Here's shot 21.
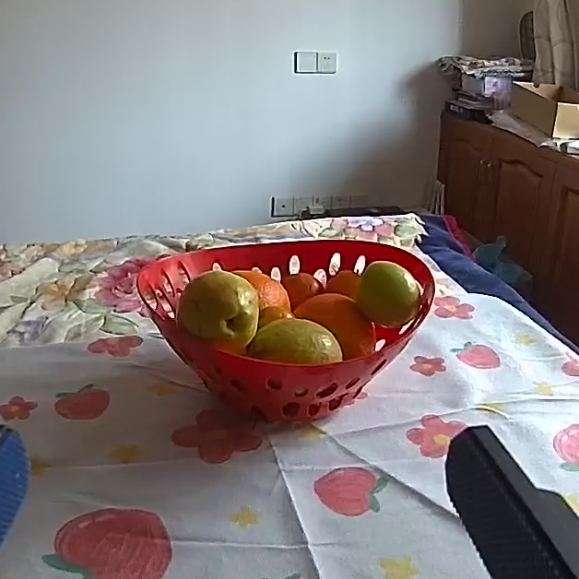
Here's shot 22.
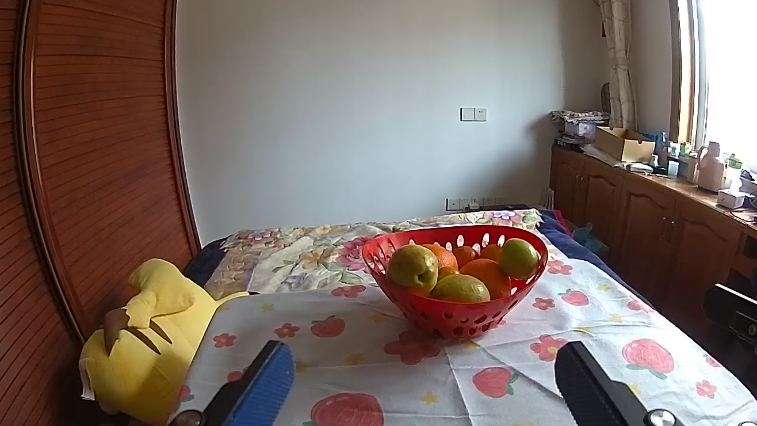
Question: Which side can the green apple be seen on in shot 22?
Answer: right

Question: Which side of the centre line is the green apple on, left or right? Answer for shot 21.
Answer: right

